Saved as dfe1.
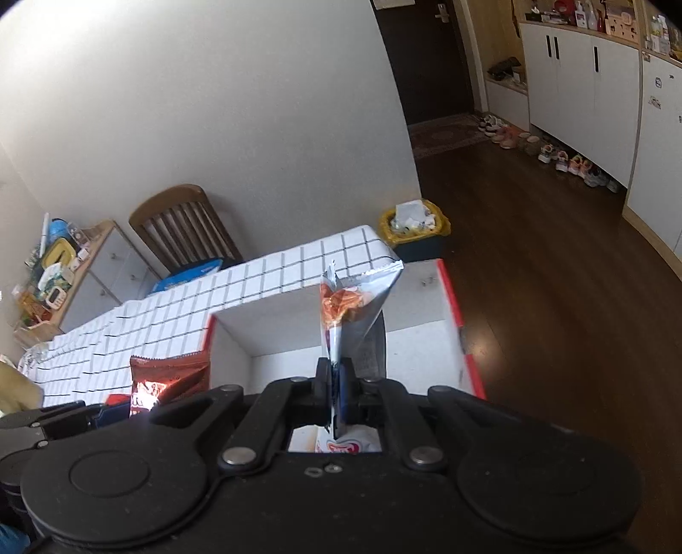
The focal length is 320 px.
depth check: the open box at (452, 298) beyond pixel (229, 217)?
no

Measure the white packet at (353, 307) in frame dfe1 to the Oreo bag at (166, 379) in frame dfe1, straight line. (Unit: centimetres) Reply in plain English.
Between the white packet at (353, 307) in frame dfe1 and the Oreo bag at (166, 379) in frame dfe1, the distance is 14.3 cm.

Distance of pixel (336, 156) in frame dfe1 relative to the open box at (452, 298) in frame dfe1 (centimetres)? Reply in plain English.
The open box at (452, 298) in frame dfe1 and pixel (336, 156) in frame dfe1 are 100.7 cm apart.

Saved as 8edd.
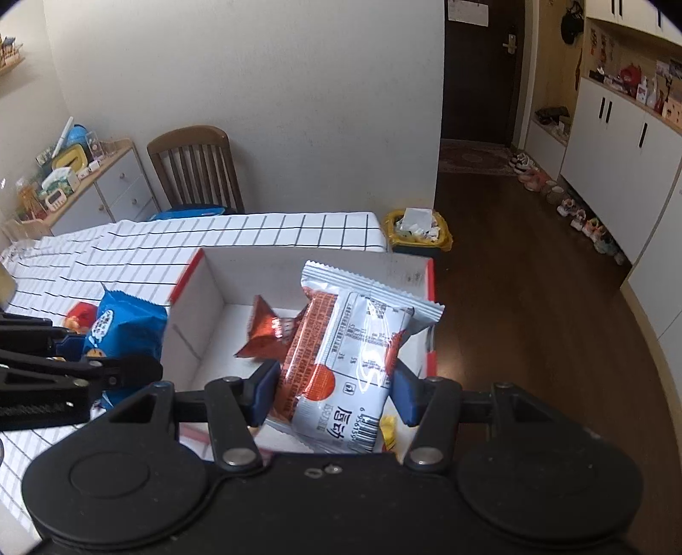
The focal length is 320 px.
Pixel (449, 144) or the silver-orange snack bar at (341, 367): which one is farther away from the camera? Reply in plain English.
Of pixel (449, 144) and the silver-orange snack bar at (341, 367), the more distant from the viewpoint is pixel (449, 144).

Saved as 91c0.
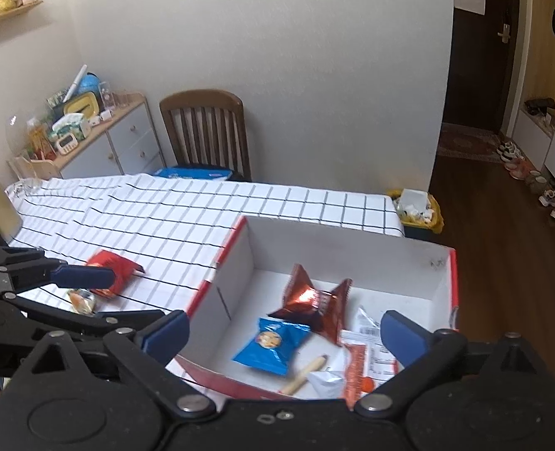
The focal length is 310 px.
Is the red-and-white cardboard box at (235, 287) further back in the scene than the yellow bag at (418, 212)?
no

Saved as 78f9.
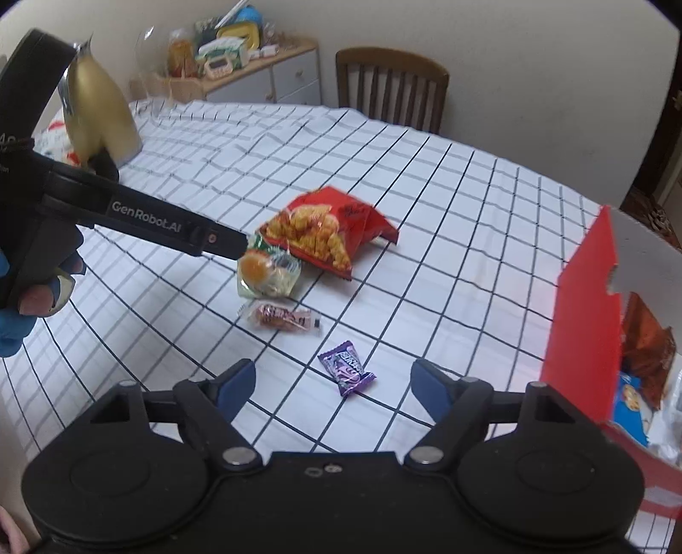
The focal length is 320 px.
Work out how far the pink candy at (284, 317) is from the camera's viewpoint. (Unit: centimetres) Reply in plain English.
From the look of it, the pink candy at (284, 317) is 25.7 cm from the camera.

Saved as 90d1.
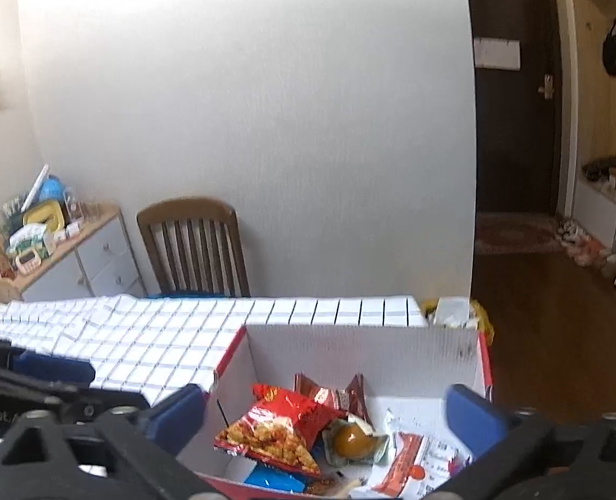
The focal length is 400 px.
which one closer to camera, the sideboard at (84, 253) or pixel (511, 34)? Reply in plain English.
Weighing the sideboard at (84, 253) against pixel (511, 34) for camera distance, the nearer is the sideboard at (84, 253).

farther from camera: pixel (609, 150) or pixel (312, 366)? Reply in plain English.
As for pixel (609, 150) and pixel (312, 366), the farther away is pixel (609, 150).

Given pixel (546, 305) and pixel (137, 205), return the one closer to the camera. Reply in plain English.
Between pixel (546, 305) and pixel (137, 205), the lens is nearest to pixel (137, 205).

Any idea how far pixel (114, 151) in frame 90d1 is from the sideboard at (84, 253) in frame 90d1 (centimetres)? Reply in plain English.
A straight line from pixel (114, 151) in frame 90d1 to the sideboard at (84, 253) in frame 90d1 would be 40.0 cm long.

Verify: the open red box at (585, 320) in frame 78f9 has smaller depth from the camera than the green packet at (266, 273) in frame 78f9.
yes

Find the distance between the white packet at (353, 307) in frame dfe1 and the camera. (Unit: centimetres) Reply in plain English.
Measured from the camera, the white packet at (353, 307) in frame dfe1 is 13.6 cm away.

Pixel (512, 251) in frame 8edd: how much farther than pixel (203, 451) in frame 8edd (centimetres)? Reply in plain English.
Pixel (512, 251) in frame 8edd is farther from the camera than pixel (203, 451) in frame 8edd by 124.6 cm.

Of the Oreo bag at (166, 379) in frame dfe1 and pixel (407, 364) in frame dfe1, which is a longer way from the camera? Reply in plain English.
From the camera's viewpoint, the farther of the Oreo bag at (166, 379) in frame dfe1 and pixel (407, 364) in frame dfe1 is pixel (407, 364) in frame dfe1.

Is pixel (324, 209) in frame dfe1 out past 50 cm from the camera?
yes

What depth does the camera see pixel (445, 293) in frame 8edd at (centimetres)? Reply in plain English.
The depth of pixel (445, 293) in frame 8edd is 139.6 cm.

